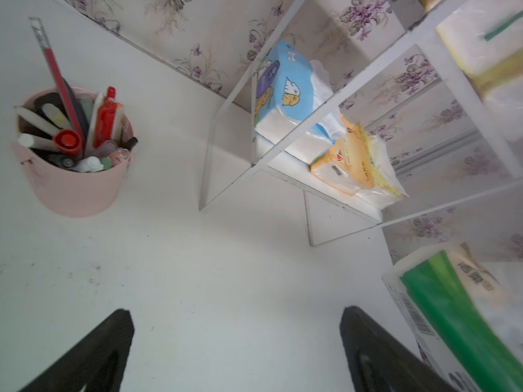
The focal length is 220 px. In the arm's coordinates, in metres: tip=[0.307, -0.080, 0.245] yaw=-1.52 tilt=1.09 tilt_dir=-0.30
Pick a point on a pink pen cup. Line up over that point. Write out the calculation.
Pink pen cup: at (71, 176)
Where the gripper would land: (131, 323)
Offset right in the image ~ -0.094 m
Offset up in the image ~ 0.105 m
Image right, in the arm's axes = (cos(yaw), sin(yaw)) = (cos(-1.52), sin(-1.52)) = (0.051, -0.999)
Image up, in the arm's axes = (-sin(yaw), cos(yaw)) = (0.999, 0.051)
Move = offset right * image right + offset up * image up = -0.094 * (0.051, -0.999) + 0.105 * (0.999, 0.051) = (0.100, 0.099) m
New position = tip + move = (0.307, -0.080) + (0.100, 0.099) = (0.407, 0.019) m
Length of the move = sqrt(0.100**2 + 0.099**2) = 0.141 m
Lined up to begin with (within 0.02 m)? 0.141 >= 0.02, so no
